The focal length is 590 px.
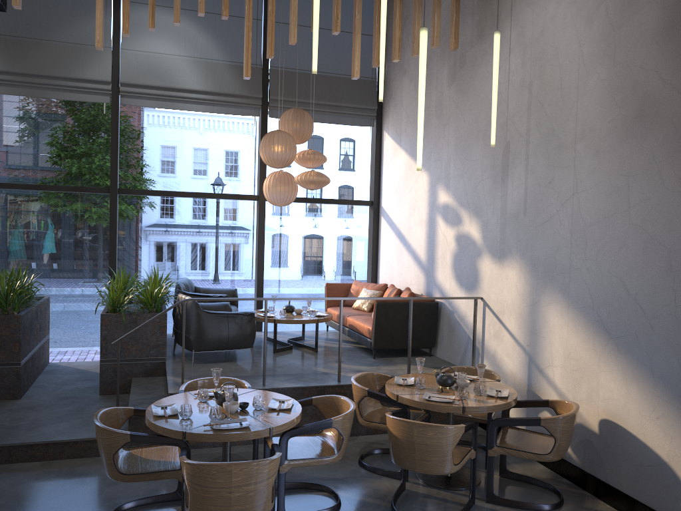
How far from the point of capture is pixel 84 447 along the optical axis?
5.17 metres

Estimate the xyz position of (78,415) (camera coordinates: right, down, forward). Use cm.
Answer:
(-256, 157, 577)

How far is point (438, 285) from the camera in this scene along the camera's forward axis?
7363 mm

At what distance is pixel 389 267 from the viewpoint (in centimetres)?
890

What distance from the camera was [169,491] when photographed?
456 cm

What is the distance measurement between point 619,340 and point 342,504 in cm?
244

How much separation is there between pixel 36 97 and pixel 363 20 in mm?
4843

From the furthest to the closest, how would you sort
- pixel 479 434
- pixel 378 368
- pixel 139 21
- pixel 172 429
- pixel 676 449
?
pixel 139 21 > pixel 378 368 > pixel 479 434 > pixel 676 449 > pixel 172 429

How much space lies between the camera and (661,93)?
417 centimetres

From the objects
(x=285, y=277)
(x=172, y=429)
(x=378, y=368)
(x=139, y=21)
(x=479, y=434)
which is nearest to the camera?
(x=172, y=429)

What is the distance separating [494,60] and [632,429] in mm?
3248

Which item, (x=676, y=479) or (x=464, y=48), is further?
(x=464, y=48)

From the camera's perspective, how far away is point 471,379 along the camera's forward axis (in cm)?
526

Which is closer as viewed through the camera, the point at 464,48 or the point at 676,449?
the point at 676,449

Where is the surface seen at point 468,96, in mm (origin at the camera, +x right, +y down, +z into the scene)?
(1463, -1813, 6742)

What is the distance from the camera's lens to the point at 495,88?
17.2 ft

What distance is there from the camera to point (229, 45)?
8545 millimetres

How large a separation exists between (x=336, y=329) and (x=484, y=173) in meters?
3.28

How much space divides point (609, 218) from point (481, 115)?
2287mm

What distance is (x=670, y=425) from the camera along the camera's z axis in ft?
13.3

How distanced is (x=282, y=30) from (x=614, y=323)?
21.2 feet

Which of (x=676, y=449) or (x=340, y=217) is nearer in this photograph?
(x=676, y=449)

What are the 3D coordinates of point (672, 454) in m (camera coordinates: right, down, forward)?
(2.27, 1.36, 4.04)
